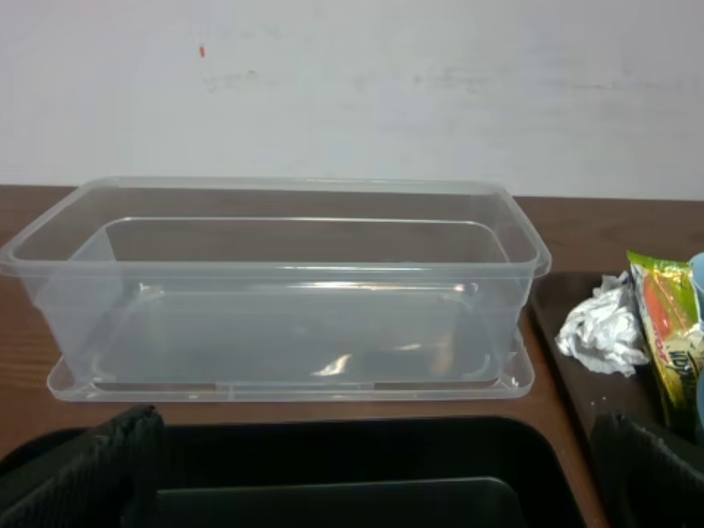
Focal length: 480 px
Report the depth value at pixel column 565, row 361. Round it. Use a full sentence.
Pixel column 565, row 361 lies at roughly 34 cm from the camera.
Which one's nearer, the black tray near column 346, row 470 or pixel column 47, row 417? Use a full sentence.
Of the black tray near column 346, row 470 and pixel column 47, row 417, nearest the camera position is the black tray near column 346, row 470.
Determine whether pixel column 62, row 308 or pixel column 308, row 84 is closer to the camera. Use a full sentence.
Of pixel column 62, row 308 and pixel column 308, row 84, the lower depth value goes to pixel column 62, row 308.
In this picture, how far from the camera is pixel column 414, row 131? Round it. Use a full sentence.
The camera sees pixel column 414, row 131 at a depth of 58 cm.
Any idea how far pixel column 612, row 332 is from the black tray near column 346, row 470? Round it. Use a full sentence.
Measured point to point, pixel column 612, row 332 and the black tray near column 346, row 470 are 21 cm apart.
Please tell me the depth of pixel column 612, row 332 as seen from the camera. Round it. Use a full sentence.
The scene depth at pixel column 612, row 332 is 32 cm.
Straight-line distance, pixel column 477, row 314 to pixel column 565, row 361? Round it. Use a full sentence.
The actual distance between pixel column 477, row 314 and pixel column 565, row 361 is close to 10 cm.
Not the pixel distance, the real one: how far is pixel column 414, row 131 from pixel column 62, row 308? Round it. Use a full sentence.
Measured point to point, pixel column 414, row 131 and pixel column 62, row 308 are 43 cm apart.
